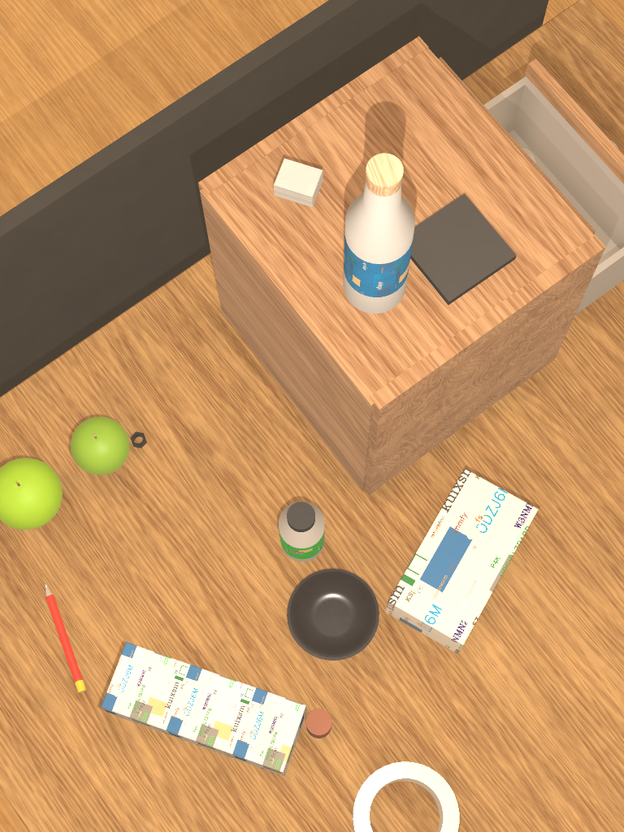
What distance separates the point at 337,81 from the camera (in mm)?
1696

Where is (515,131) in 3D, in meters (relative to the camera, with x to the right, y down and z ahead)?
(0.249, -0.348, 1.720)

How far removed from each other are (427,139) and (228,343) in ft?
1.288

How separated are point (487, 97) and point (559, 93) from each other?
180 mm

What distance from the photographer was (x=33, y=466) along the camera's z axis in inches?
60.89

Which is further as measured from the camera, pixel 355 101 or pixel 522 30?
pixel 522 30

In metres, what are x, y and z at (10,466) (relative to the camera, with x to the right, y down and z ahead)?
(-0.332, 0.056, 1.547)

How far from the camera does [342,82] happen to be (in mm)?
1706

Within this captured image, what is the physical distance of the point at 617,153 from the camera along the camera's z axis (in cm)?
156.8

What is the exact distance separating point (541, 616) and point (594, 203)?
1.602ft

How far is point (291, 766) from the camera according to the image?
4.958 ft

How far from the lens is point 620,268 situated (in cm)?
160.0

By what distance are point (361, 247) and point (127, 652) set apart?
0.537 m

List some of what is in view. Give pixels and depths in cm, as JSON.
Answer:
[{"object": "bottle", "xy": [379, 239], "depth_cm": 118.7}, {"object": "pen", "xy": [65, 641], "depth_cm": 154.5}]

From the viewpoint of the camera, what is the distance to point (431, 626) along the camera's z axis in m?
1.491

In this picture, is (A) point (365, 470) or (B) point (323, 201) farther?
(A) point (365, 470)

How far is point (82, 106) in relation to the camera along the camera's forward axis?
2.504 meters

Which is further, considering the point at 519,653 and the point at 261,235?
the point at 519,653
